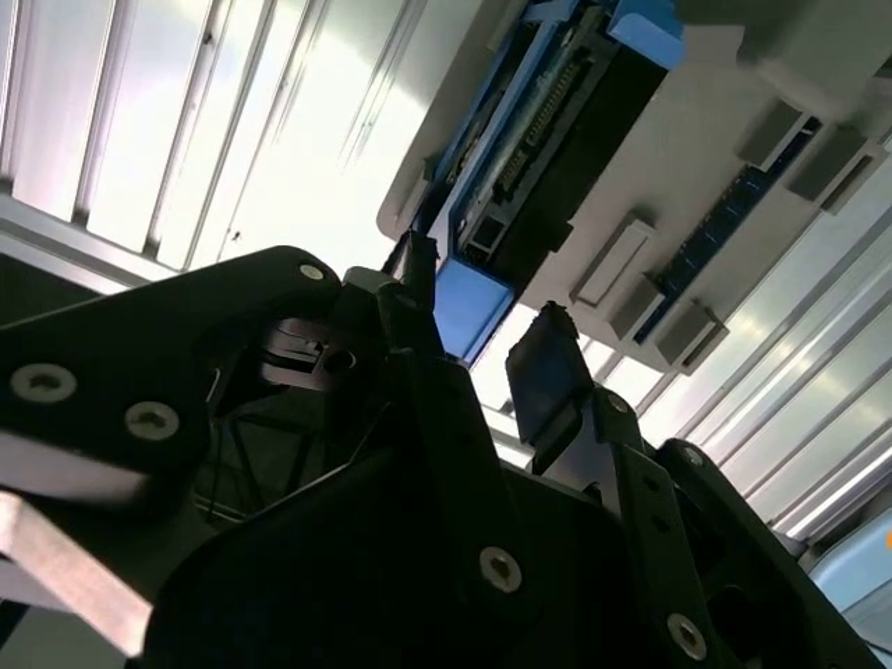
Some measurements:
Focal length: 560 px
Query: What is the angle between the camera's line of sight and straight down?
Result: 29°
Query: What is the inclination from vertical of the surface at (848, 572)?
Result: 85°
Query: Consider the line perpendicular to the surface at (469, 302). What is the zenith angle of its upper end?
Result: 3°
